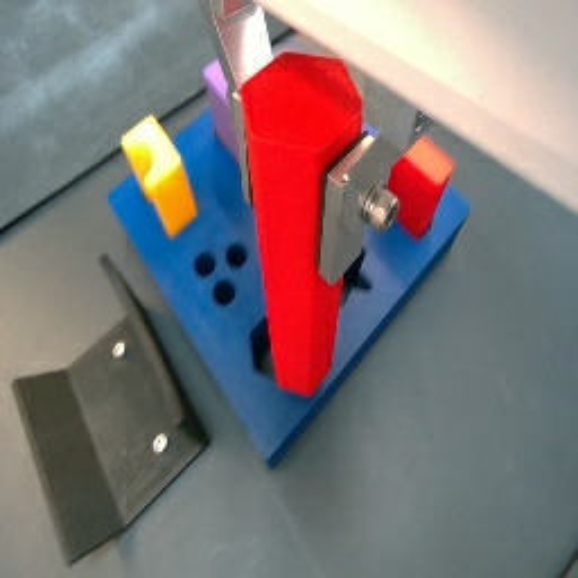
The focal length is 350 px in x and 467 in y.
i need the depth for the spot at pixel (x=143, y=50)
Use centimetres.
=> 39.2 cm
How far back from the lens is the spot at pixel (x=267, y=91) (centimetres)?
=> 12.0 cm
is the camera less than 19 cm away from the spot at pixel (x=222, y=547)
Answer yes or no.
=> no
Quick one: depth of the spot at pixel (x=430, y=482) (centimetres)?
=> 27.1 cm
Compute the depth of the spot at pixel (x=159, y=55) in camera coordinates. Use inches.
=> 15.7 in
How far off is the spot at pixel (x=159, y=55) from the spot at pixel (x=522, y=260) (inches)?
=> 16.4 in
